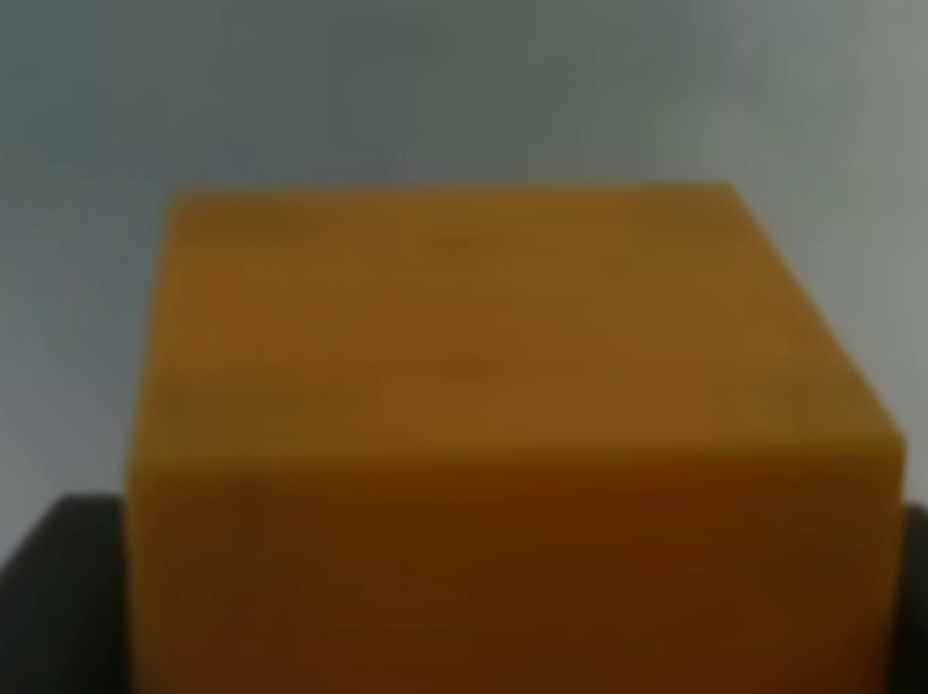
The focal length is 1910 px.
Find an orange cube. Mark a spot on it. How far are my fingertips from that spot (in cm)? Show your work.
Where the fingertips would meet: pixel (498, 578), depth ≈ 12.4 cm
Orange cube: pixel (514, 495), depth ≈ 10.0 cm
Forward = object depth − fingertip depth = 10.0 − 12.4 = -2.4 cm
Right of the fingertips ≈ 0.0 cm
Down from the fingertips ≈ -1.0 cm
Distance = √(forward² + right² + down²) = √((-2.4)² + 0.0² + (-1.0)²) = 2.6 cm
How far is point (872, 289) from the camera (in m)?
0.194
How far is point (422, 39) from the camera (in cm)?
18.4
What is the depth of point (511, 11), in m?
0.184
